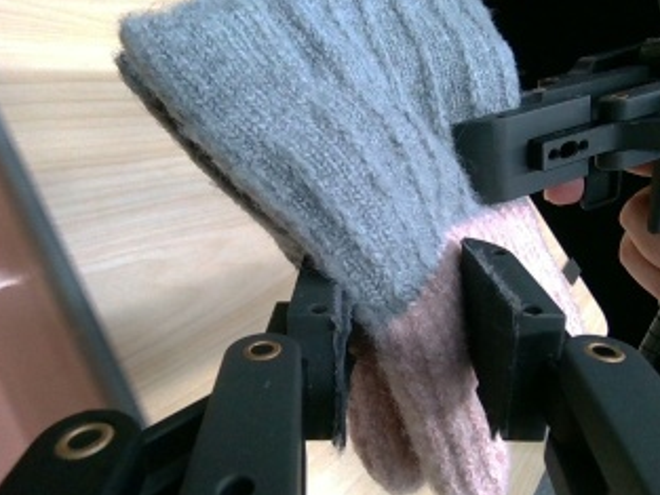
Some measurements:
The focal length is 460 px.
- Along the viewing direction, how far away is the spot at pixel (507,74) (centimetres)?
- Approx. 13.4 cm
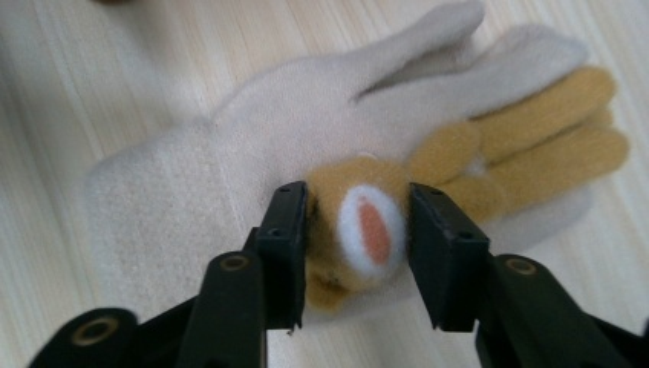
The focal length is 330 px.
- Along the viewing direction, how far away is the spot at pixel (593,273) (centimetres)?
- Approx. 14.5 cm
